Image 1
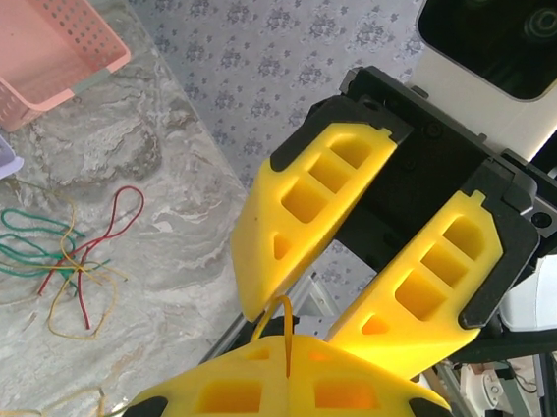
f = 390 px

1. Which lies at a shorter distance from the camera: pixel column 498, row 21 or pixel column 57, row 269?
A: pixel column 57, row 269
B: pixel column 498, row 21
B
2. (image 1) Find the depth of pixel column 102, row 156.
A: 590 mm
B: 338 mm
A
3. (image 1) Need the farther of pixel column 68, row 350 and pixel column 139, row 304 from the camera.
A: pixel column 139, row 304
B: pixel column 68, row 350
A
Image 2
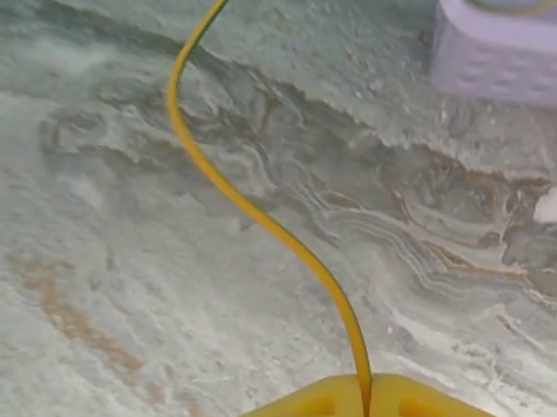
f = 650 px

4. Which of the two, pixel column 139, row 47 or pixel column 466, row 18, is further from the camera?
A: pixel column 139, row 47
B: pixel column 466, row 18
A
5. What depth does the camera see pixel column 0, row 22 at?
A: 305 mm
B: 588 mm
A
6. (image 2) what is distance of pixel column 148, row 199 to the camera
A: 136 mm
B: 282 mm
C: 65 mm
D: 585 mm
B
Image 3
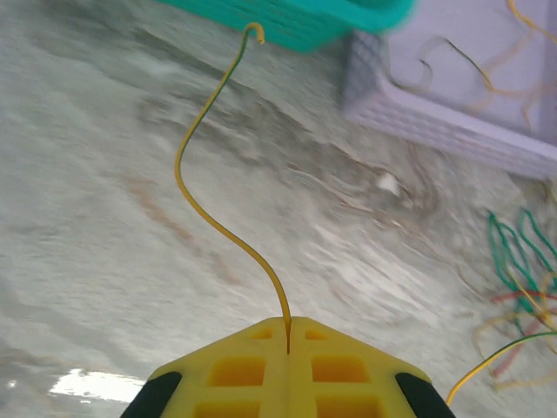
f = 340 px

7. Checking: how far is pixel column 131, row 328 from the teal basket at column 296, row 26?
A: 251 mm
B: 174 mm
A
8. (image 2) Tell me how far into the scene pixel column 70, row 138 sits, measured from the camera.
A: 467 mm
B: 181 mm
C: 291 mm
C
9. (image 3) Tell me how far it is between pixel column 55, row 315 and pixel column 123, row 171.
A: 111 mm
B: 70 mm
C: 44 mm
A
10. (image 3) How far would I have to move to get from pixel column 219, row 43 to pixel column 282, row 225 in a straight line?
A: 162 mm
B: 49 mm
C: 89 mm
A
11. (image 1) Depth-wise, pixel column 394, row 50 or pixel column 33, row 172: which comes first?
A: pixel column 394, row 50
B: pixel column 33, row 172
B
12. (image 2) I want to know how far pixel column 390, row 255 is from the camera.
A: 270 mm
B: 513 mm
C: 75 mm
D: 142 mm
A
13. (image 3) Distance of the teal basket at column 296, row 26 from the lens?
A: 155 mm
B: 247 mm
B
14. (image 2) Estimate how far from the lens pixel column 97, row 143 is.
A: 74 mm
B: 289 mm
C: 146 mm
B
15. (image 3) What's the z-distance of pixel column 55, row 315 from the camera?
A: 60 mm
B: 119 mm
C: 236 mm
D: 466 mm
C
